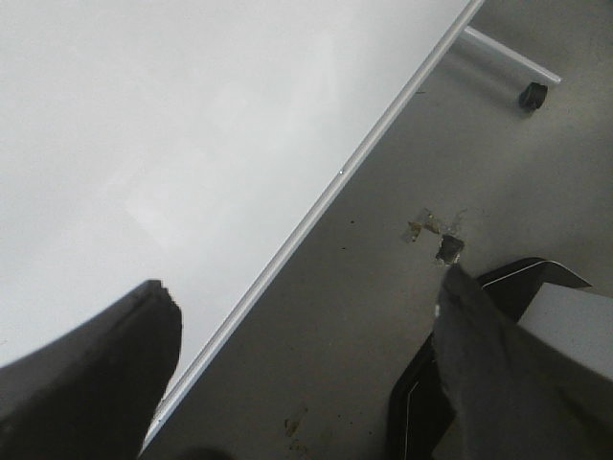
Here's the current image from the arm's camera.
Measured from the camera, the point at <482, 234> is 107 cm away.
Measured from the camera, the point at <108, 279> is 34 cm away.
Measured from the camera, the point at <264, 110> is 37 cm away.
